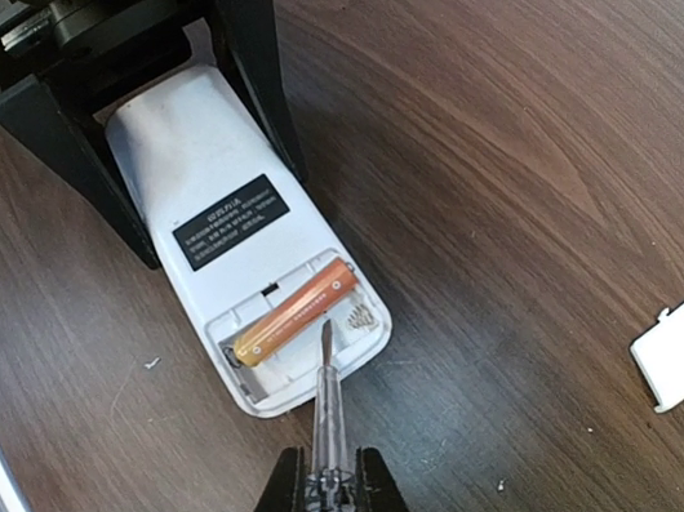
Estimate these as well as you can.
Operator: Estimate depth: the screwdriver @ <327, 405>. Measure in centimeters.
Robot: The camera is 10.8cm from the screwdriver @ <327, 405>.
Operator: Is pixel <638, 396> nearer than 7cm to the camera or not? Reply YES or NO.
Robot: NO.
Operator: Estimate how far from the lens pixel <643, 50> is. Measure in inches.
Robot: That's 8.9in.
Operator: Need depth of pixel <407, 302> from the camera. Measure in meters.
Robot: Depth: 0.162m.
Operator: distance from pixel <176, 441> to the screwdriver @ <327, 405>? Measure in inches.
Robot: Looks like 2.8in.
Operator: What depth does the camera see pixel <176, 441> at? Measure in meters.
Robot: It's about 0.141m away.
